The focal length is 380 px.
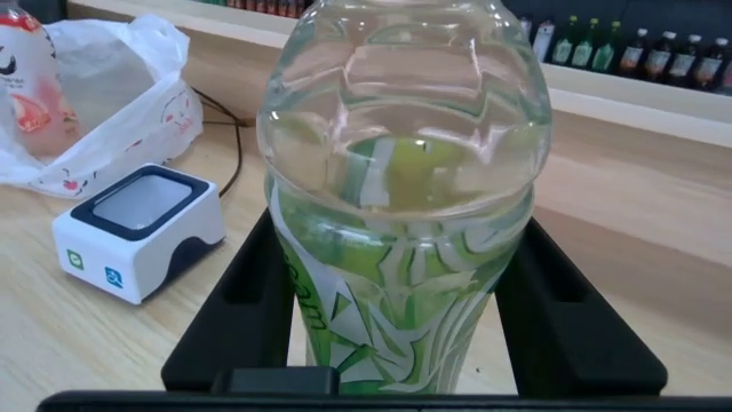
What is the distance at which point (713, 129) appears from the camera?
297 mm

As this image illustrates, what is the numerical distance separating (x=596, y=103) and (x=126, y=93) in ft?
2.378

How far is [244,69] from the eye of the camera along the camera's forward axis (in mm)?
700

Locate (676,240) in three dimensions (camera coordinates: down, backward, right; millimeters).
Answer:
(42, -427, 352)

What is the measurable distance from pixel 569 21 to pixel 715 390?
172.6 cm

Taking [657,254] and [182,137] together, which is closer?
[657,254]

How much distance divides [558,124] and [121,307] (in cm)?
48.7

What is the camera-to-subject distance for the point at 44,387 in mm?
267

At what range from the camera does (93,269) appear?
32.7 centimetres

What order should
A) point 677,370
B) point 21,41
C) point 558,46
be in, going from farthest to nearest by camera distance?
point 558,46 > point 21,41 > point 677,370

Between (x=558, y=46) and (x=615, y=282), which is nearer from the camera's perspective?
(x=615, y=282)

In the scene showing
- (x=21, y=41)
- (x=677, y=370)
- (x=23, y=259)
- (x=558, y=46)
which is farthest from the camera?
(x=558, y=46)

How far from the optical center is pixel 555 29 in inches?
63.98

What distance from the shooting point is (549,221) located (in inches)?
18.68

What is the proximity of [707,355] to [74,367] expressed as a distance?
0.506 metres

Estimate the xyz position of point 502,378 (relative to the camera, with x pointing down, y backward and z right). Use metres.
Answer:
(0.134, -0.290, 0.105)

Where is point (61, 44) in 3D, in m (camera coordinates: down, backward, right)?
(-0.237, -0.558, -0.452)

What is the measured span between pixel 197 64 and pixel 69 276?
548 millimetres

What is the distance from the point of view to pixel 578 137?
435mm

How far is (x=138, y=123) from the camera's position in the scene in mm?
449

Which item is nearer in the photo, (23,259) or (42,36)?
(23,259)

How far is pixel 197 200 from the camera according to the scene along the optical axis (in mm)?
354

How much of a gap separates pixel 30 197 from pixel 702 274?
2.537ft
